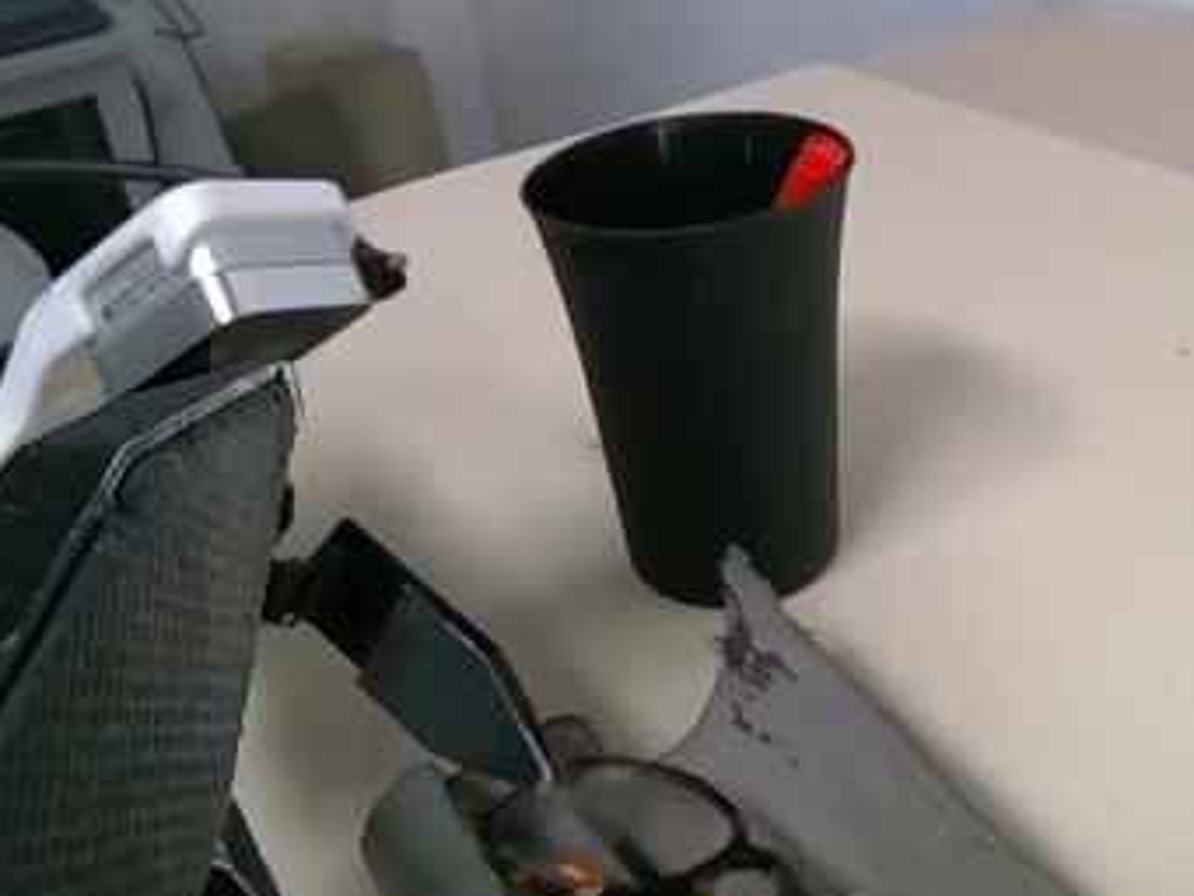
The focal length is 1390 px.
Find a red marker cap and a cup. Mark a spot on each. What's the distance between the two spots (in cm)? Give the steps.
Red marker cap: at (810, 159), depth ≈ 33.1 cm
Cup: at (709, 351), depth ≈ 32.3 cm
Offset across the image ≈ 5.2 cm
Depth offset = 33.1 − 32.3 = 0.8 cm
Distance = √(offset across the image² + depth offset²) = √(5.2² + 0.8²) = 5.3 cm
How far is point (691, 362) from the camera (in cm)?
32.4
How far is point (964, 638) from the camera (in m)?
0.338
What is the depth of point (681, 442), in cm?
33.9
